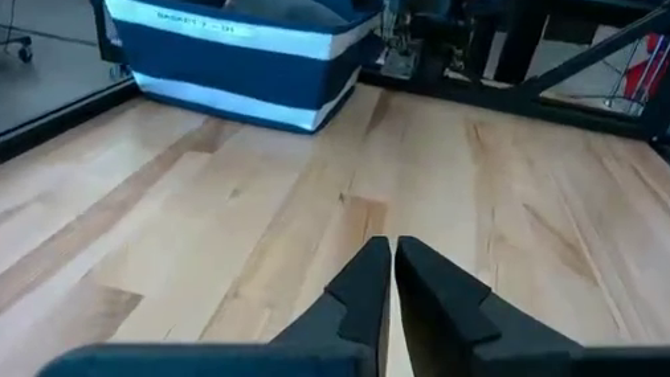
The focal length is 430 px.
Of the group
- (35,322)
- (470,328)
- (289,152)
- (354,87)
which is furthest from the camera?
(354,87)

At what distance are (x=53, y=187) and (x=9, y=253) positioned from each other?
0.084m

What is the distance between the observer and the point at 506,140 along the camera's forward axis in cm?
55.3

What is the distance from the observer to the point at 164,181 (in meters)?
0.395

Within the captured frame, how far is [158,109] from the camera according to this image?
52.4 centimetres

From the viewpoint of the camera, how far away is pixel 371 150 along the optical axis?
0.488 m

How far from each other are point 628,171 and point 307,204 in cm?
41.2

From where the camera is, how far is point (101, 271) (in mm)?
298

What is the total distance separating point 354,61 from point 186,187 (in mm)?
295

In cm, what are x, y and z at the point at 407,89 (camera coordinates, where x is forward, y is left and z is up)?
(68.0, -11.6, 15.9)

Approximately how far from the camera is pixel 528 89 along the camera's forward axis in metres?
0.636

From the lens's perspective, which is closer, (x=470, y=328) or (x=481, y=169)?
(x=470, y=328)

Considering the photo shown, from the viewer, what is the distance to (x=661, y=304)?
31.7 centimetres

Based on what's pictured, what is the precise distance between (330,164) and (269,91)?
0.120m

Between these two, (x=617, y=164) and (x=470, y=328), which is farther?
(x=617, y=164)

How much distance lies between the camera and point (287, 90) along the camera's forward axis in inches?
19.24

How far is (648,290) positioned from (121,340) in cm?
38.2

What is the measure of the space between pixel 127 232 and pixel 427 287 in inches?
12.24

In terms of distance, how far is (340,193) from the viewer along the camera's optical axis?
0.407 m

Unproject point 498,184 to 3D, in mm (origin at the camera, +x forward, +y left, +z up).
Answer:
(451, -175, 4)

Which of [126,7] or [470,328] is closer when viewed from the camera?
[470,328]

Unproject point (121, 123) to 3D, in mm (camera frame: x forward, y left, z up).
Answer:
(481, 236, 72)

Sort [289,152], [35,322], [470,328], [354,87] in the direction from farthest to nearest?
[354,87], [289,152], [35,322], [470,328]
